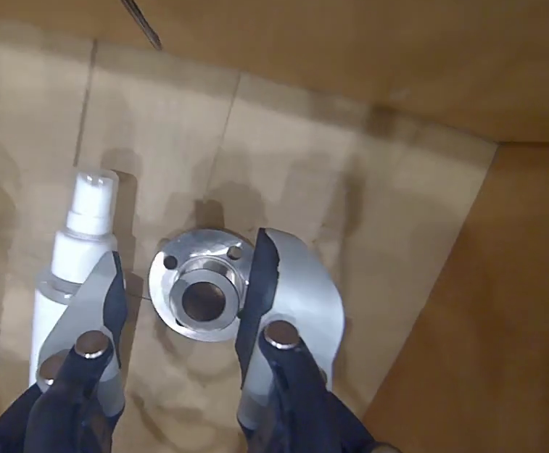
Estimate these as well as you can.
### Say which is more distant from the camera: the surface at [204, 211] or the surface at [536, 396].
the surface at [204, 211]

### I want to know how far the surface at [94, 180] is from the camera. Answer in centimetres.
12.1 centimeters

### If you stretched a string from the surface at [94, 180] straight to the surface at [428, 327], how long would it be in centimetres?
15.4 centimeters

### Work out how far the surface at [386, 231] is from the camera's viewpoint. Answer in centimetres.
16.2 centimeters

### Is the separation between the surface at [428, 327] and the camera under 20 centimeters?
yes

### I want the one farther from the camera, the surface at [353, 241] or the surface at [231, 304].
the surface at [353, 241]

